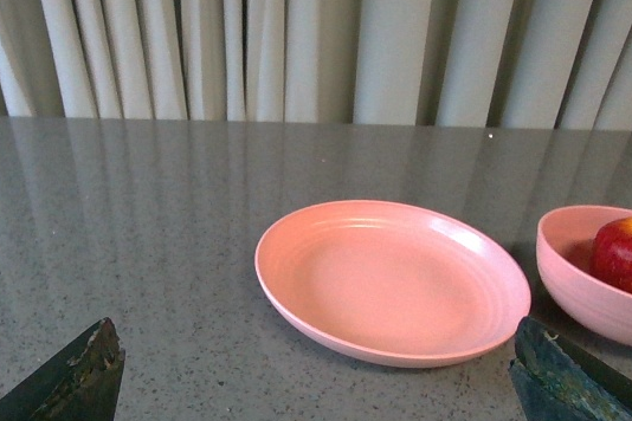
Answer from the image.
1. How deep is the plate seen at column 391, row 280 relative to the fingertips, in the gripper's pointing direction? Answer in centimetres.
For the fingertips to be even with the plate seen at column 391, row 280, the arm must advance 21.8 cm.
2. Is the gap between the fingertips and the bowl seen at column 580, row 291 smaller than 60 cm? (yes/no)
yes
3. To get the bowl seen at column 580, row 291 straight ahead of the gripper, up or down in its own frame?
In the gripper's frame, pointing straight at the bowl seen at column 580, row 291 requires the gripper to move down.
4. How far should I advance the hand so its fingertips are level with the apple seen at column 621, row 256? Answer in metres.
Measured along the approach axis, the fingertips are short of the apple seen at column 621, row 256 by 0.184 m.
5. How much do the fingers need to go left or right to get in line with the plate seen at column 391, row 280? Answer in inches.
Measured left/right from the fingertips, the plate seen at column 391, row 280 sits 3.5 in right.
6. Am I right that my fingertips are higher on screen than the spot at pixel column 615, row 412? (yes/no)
Yes.
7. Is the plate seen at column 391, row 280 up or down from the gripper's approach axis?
To aim directly at the plate seen at column 391, row 280, the end effector must shift, in its own frame, down.
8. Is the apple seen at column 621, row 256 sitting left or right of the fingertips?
To reach the apple seen at column 621, row 256, the hand has to go right.
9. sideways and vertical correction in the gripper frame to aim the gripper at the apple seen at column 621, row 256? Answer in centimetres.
To line the gripper up with the apple seen at column 621, row 256 in its own frame, it should move 23.0 cm right and 10.5 cm down.
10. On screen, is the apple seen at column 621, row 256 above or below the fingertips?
The apple seen at column 621, row 256 appears above the fingertips in the picture.
